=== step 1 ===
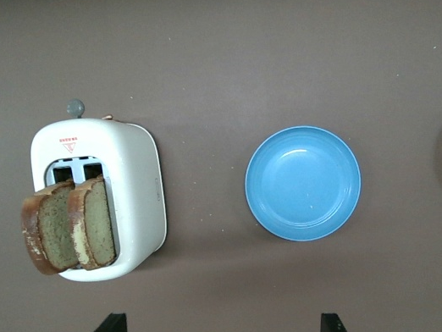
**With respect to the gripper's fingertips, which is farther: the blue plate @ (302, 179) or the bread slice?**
blue plate

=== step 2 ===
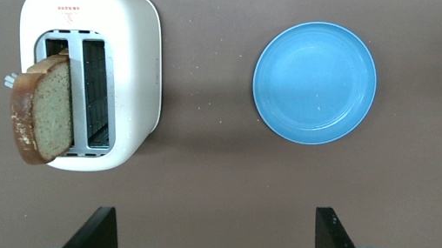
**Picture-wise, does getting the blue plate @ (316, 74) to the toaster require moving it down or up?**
up

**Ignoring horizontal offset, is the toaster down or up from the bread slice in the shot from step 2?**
up

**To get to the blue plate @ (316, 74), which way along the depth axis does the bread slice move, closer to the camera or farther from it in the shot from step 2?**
farther

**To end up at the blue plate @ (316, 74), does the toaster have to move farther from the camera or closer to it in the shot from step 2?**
farther

